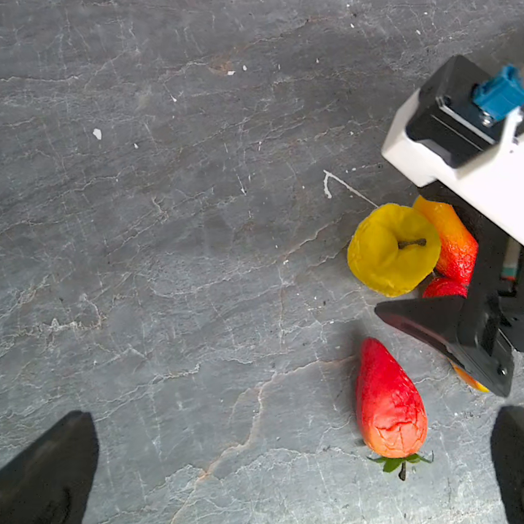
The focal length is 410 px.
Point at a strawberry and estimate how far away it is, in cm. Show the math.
Location: (389, 404)
Edge pixels: (357, 417), (421, 398)
Span in pixels = √((421 − 357)² + (417 − 398)²) = 67 px
Physical span ≈ 4.6 cm
Distance = focal length × physical span / span in pixels = 410 × 4.6 / 67 = 28.1 cm
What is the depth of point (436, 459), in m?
0.315
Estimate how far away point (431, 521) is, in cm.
30.3
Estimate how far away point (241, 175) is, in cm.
35.9
